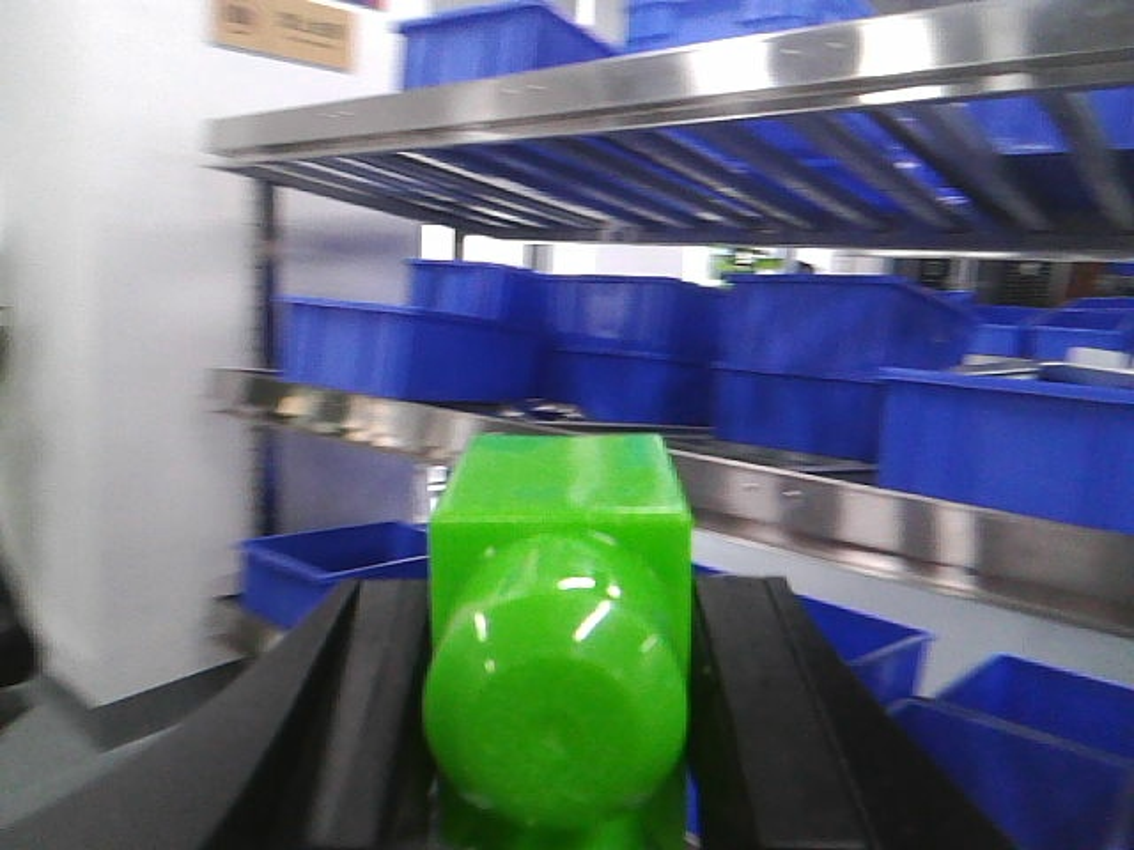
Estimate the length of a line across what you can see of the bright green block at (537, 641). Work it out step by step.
Actual size ≈ 2.8 cm
Edges: (431, 641), (690, 641)
Apparent size = 690 − 431 = 259 px
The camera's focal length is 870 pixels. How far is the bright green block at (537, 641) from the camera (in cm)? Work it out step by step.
Depth = focal length × actual size / apparent size = 870 × 2.8 / 259 = 9.4 cm
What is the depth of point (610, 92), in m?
1.194
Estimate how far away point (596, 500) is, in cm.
10.2
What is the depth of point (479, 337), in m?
1.753
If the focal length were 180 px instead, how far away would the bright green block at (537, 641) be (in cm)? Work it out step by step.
Depth = focal length × actual size / apparent size = 180 × 2.8 / 259 = 1.9 cm
